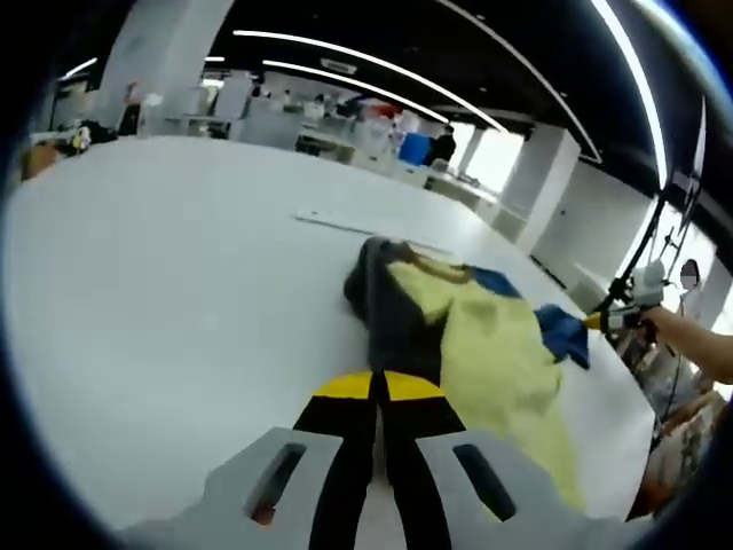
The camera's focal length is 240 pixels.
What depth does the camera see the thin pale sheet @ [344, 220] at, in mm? 388 millimeters.
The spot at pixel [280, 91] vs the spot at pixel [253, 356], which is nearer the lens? The spot at pixel [253, 356].
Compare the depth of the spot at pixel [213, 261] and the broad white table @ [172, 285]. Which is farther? The spot at pixel [213, 261].
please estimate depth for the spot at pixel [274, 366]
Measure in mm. 143 millimeters.
